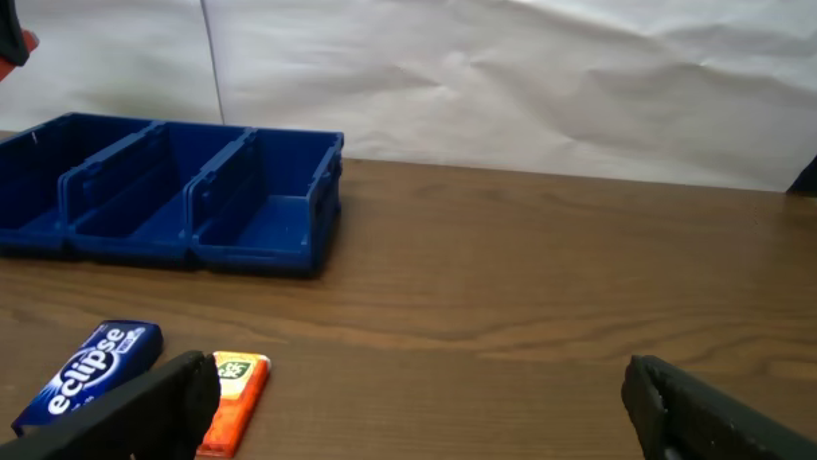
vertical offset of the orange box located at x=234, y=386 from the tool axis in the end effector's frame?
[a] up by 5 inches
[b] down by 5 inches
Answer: [b] down by 5 inches
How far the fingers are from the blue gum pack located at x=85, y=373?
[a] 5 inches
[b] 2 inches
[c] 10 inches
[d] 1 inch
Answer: [c] 10 inches
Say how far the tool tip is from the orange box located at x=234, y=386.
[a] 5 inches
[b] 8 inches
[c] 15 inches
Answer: [b] 8 inches
